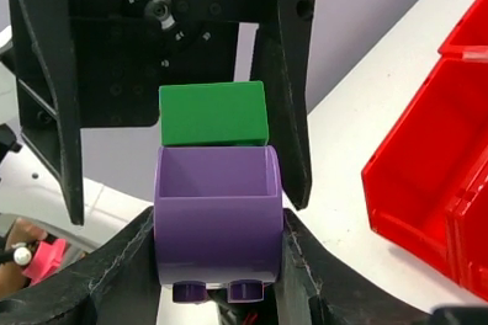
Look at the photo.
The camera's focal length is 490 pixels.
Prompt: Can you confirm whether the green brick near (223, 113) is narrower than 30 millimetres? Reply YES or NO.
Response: YES.

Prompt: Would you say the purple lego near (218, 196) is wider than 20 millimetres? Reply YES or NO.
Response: YES.

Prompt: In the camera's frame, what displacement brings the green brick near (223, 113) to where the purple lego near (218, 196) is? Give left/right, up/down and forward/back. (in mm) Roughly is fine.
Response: left by 1, then down by 24, then back by 11

